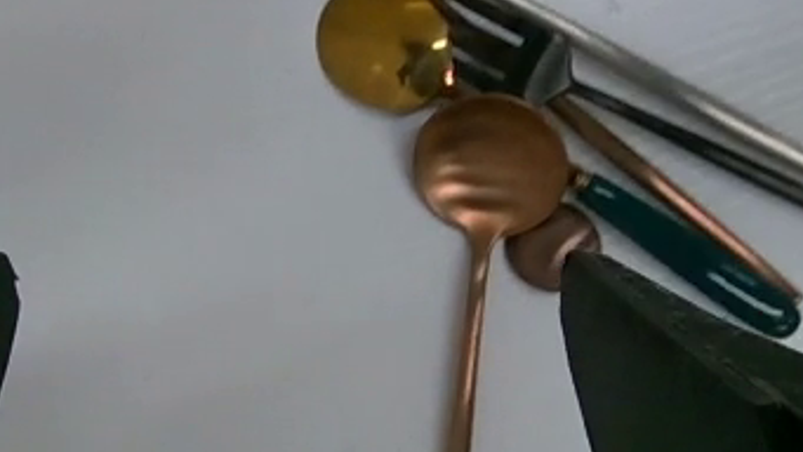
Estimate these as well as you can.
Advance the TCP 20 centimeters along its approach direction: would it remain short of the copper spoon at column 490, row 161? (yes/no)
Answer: no
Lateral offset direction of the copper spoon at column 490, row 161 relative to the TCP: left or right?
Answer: Hmm, right.
